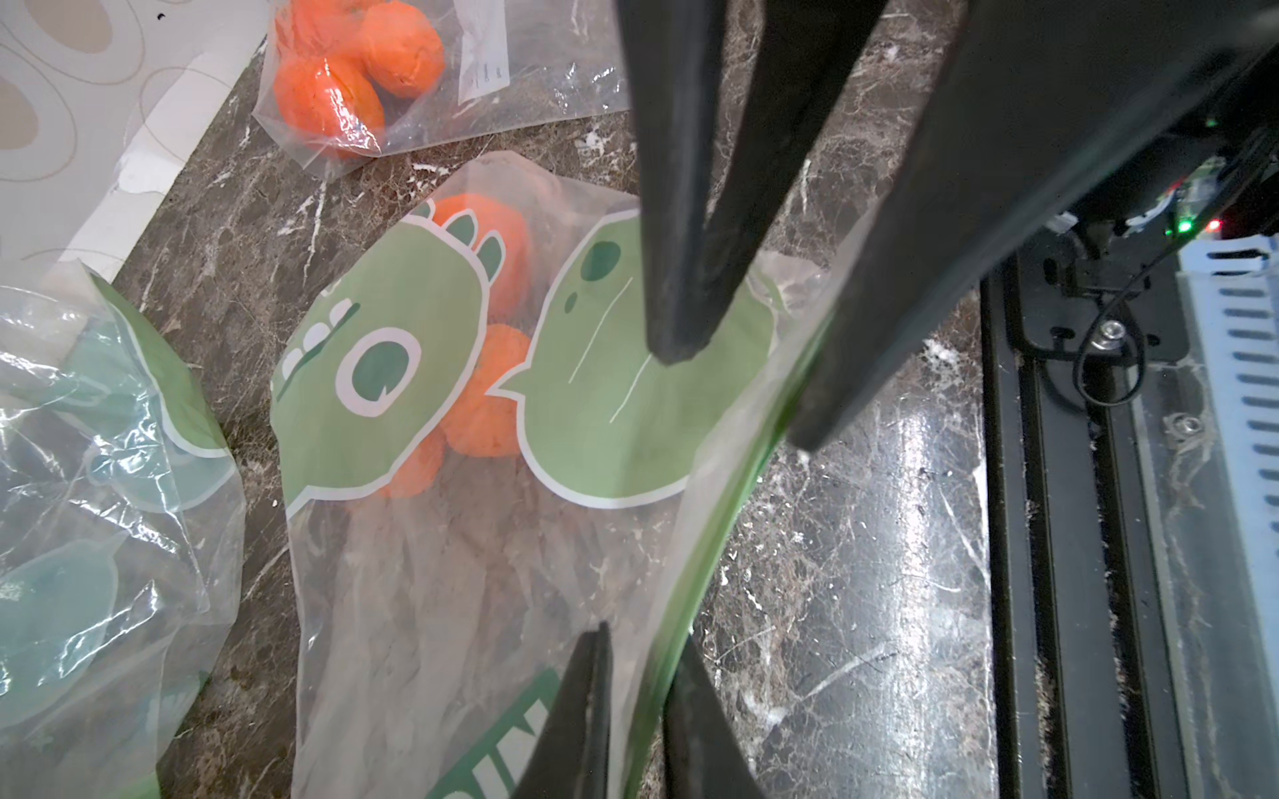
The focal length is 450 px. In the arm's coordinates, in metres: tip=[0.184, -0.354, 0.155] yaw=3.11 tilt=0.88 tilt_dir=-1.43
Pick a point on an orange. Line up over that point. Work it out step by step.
Orange: pixel (485, 415)
Spot straight below the gripper: (693, 617)
Offset right in the image ≈ -0.082 m
Offset up in the image ≈ 0.079 m
Image right, in the arm's axes = (cos(yaw), sin(yaw)) = (cos(3.11), sin(3.11)) = (-1.000, 0.032)
Image up, in the arm's axes = (-sin(yaw), cos(yaw)) = (-0.032, -1.000)
Move = offset right × image right + offset up × image up = -0.082 × (-1.000, 0.032) + 0.079 × (-0.032, -1.000) = (0.079, -0.082) m
Goal = tip + move = (0.184, -0.354) + (0.079, -0.082) = (0.263, -0.436) m
Length of the move = √(0.079² + (-0.082)²) = 0.114 m
Already lined up (within 0.02 m)? 0.114 ≥ 0.02, so no
